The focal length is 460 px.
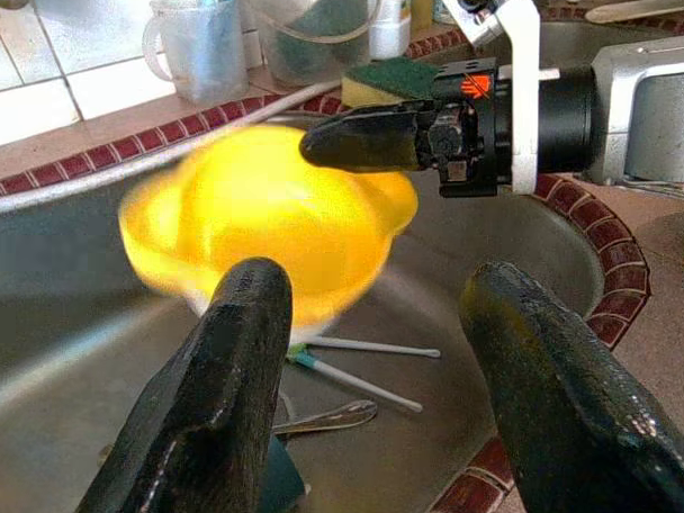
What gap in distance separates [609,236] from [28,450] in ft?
1.32

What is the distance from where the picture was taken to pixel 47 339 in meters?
0.35

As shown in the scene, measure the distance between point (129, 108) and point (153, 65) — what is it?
1.68 inches

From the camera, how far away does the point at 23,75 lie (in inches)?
13.50

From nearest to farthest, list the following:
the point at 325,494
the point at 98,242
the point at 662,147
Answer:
the point at 662,147 → the point at 325,494 → the point at 98,242

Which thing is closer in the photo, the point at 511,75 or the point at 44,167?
the point at 511,75

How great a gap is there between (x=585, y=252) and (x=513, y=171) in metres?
0.09

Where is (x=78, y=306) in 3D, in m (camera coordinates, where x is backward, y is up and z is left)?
(-0.359, -0.039, 0.209)

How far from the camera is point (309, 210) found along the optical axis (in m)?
0.26

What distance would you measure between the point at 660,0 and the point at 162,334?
0.73 metres

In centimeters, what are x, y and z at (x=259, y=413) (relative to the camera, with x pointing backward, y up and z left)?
(-7.6, -2.6, 1.4)

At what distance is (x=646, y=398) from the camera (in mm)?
63

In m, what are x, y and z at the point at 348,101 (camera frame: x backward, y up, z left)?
(-0.376, 0.129, -0.005)

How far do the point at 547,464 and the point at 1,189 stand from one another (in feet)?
1.17

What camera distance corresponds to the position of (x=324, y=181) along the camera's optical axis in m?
0.26

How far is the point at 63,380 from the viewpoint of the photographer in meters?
0.35

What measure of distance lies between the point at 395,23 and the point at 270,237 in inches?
12.34

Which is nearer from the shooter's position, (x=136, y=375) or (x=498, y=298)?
(x=498, y=298)

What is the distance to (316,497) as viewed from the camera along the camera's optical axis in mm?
295

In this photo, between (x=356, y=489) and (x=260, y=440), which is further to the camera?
(x=356, y=489)

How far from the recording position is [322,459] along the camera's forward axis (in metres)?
0.31

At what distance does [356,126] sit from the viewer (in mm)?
223

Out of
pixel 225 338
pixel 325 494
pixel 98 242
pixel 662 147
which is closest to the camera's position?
pixel 225 338
